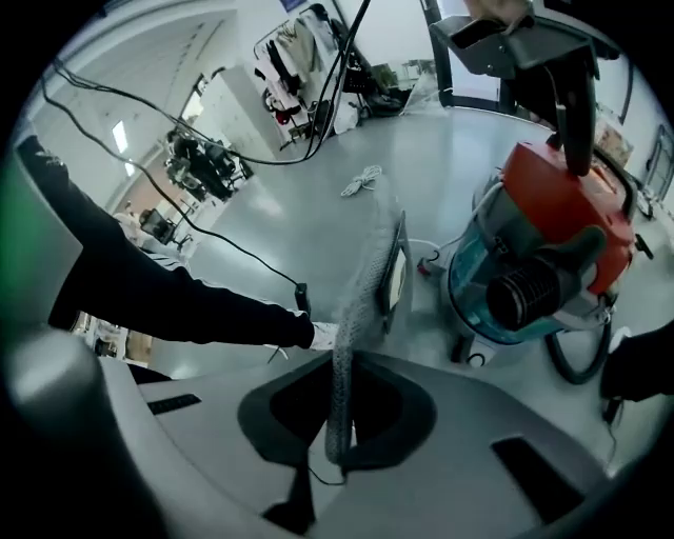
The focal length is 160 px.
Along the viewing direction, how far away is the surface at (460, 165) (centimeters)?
~67.1 centimeters
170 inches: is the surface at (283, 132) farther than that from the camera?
no
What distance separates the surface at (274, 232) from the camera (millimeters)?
~915 millimeters
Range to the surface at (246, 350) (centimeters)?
~60.7 centimeters
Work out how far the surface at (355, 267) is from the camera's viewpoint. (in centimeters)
~61.8 centimeters
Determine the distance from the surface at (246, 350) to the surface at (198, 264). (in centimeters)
~113.4 centimeters
